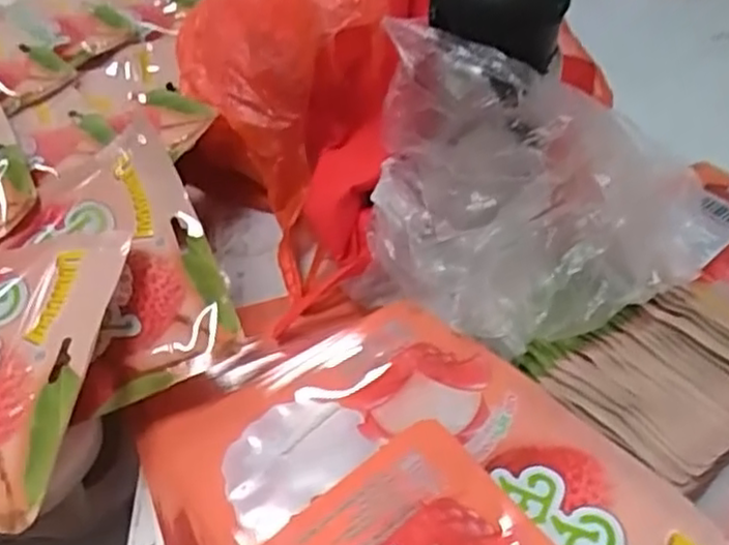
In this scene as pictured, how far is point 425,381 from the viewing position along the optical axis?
368 millimetres

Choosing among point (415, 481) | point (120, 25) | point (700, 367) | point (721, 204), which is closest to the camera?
point (415, 481)

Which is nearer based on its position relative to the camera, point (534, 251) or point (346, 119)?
point (534, 251)

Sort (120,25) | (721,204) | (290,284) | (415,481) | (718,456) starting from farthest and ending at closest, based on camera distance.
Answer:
(120,25) > (721,204) > (290,284) > (718,456) > (415,481)

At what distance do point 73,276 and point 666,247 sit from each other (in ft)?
1.048

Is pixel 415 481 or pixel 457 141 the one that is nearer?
pixel 415 481

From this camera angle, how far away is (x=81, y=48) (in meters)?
0.577

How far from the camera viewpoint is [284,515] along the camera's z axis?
32.9cm

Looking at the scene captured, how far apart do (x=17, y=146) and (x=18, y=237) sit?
8.5 cm

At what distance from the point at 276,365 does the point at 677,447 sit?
20.6 centimetres

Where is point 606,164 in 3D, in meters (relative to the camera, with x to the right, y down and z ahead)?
(0.127, -0.057, 0.384)

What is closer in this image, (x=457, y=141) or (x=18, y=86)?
(x=457, y=141)

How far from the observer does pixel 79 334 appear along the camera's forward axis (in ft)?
1.113

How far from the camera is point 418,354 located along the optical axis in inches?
15.06

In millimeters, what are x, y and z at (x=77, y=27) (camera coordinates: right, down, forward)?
(-242, -207, 599)

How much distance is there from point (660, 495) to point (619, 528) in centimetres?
2.4

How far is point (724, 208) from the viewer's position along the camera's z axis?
1.681ft

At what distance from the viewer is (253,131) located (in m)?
0.461

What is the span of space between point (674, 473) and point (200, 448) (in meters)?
0.228

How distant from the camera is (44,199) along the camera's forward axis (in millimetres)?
425

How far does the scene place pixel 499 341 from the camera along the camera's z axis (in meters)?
0.379

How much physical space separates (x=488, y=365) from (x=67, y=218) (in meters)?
0.247

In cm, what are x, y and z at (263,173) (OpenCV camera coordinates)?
(-6.8, -6.7, 48.7)
